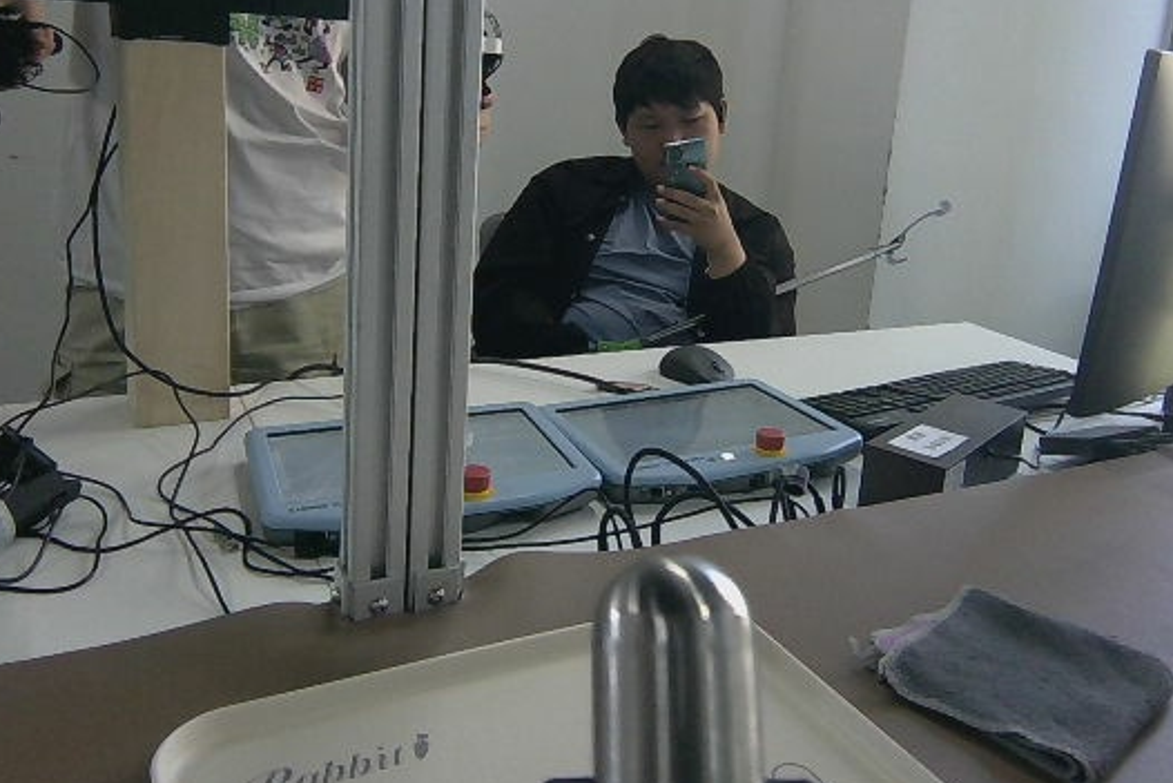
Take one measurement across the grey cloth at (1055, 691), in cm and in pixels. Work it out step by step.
Real size ≈ 12.4 cm
Opposite edges: (917, 617), (1135, 735)
Size in the image = √((1135 − 917)² + (735 − 617)²) = 248 px
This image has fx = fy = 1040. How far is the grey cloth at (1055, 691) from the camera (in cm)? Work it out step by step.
Depth = focal length × real size / size in the image = 1040 × 12.4 / 248 = 52.0 cm
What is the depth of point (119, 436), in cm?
105.7
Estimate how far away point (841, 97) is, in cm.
244.2
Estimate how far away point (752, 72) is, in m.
2.65
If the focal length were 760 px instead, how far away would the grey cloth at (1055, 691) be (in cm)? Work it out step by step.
Depth = focal length × real size / size in the image = 760 × 12.4 / 248 = 38.0 cm
